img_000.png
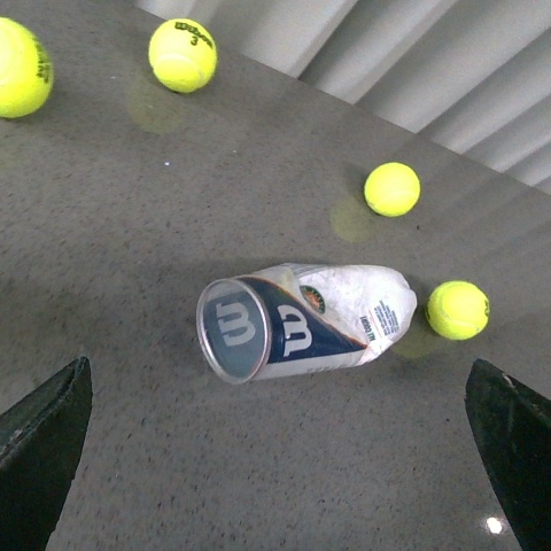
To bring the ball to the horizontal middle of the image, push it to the right.
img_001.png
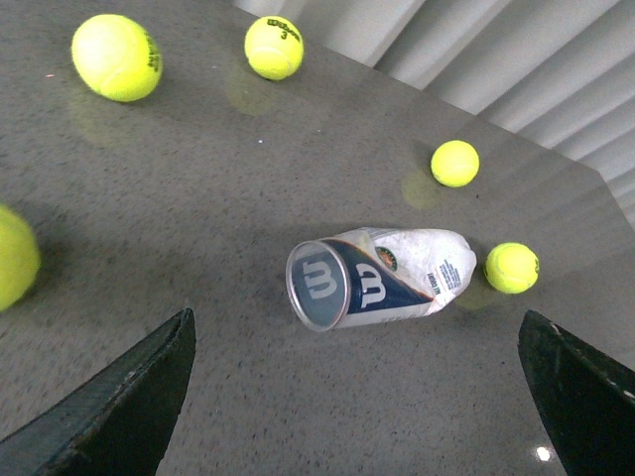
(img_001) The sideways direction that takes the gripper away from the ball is right.
